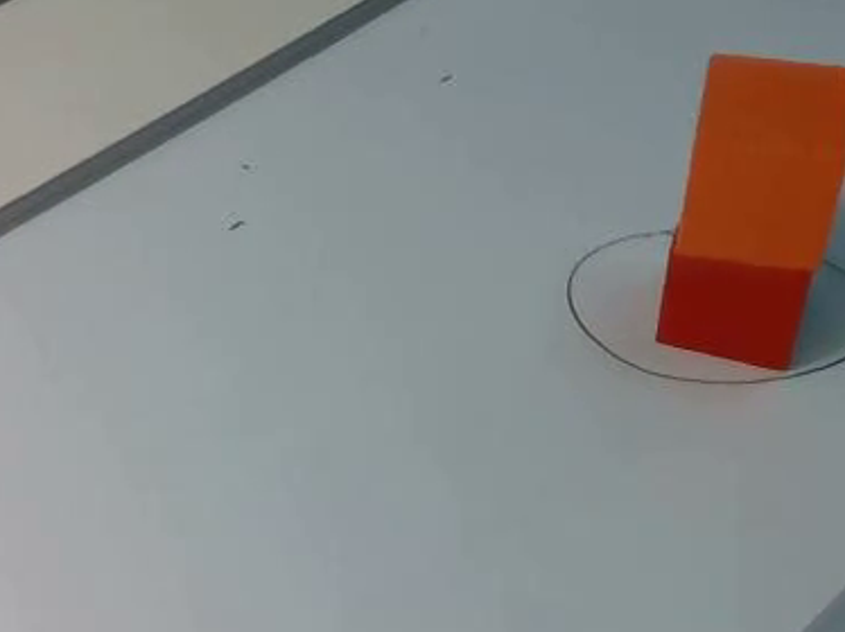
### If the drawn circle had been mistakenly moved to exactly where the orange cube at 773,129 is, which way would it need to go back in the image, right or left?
Left

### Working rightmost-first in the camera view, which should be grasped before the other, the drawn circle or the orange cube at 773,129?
The orange cube

